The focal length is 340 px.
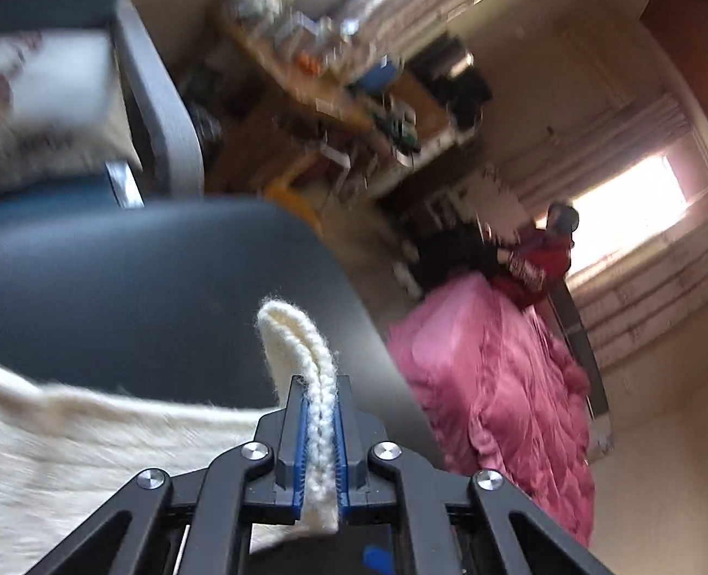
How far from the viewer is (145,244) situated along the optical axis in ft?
0.901

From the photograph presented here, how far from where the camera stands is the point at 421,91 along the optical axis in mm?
1677

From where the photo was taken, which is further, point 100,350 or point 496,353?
point 496,353

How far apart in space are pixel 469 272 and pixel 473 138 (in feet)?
3.994

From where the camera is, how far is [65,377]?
0.166m

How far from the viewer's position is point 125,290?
239mm

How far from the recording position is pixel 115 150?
0.420 metres

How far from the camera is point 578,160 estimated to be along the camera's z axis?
6.898 feet

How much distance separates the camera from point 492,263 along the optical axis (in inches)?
70.06

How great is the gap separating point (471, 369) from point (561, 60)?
2610 mm

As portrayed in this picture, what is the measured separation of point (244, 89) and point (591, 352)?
10.268ft

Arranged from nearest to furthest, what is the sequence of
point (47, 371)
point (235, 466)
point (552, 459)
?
point (235, 466)
point (47, 371)
point (552, 459)

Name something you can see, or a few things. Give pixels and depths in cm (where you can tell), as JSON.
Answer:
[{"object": "knit", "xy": [27, 449]}, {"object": "cluttered shelf", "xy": [327, 79]}, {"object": "pink quilt", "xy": [501, 395], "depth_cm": 91.8}, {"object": "printed cushion", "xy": [0, 106]}, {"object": "sweater", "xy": [294, 346]}]

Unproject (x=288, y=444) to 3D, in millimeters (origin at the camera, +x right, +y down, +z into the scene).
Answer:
(-18, 44, 85)

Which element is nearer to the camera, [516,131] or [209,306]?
[209,306]

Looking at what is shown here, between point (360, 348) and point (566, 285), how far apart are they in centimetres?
264.8

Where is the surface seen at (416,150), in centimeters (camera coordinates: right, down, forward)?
(33.0, -69.4, 159.3)

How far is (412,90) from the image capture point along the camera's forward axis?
1665mm
